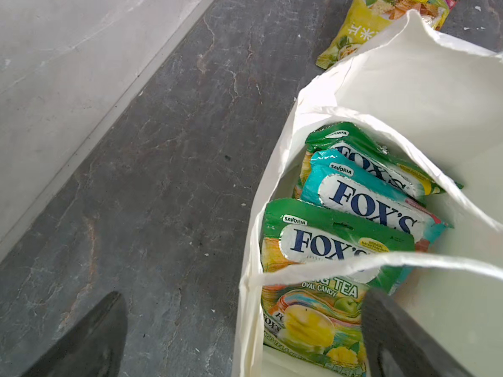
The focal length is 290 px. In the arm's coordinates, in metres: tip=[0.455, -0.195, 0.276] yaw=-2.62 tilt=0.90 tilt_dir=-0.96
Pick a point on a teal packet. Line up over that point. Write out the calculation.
Teal packet: at (339, 187)
Going straight down, the gripper lands at: (247, 306)
Gap right in the image ≈ 0.076 m
Gap up in the image ≈ 0.087 m
Image right, in the arm's axes = (cos(yaw), sin(yaw)) = (cos(-2.62), sin(-2.62)) = (-0.867, -0.498)
Image up, in the arm's axes = (-sin(yaw), cos(yaw)) = (0.498, -0.867)
Move = gap right × image right + gap up × image up = 0.076 × (-0.867, -0.498) + 0.087 × (0.498, -0.867) = (-0.023, -0.113) m
Target = tip + move = (0.455, -0.195) + (-0.023, -0.113) = (0.432, -0.308) m
Length of the move = √((-0.023)² + (-0.113)²) = 0.115 m
Lined up to begin with (within 0.02 m)? 0.115 ≥ 0.02, so no
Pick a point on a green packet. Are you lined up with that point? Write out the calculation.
Green packet: at (310, 311)
Going straight down, the gripper lands at: (247, 306)
Gap right in the image ≈ 0.044 m
Gap up in the image ≈ -0.015 m
Image right, in the arm's axes = (cos(yaw), sin(yaw)) = (cos(-2.62), sin(-2.62)) = (-0.867, -0.498)
Image up, in the arm's axes = (-sin(yaw), cos(yaw)) = (0.498, -0.867)
Move = gap right × image right + gap up × image up = 0.044 × (-0.867, -0.498) + (-0.015) × (0.498, -0.867) = (-0.046, -0.009) m
Target = tip + move = (0.455, -0.195) + (-0.046, -0.009) = (0.409, -0.204) m
Length of the move = √((-0.046)² + (-0.009)²) = 0.047 m
Lined up (within 0.02 m)? 0.047 ≥ 0.02, so no
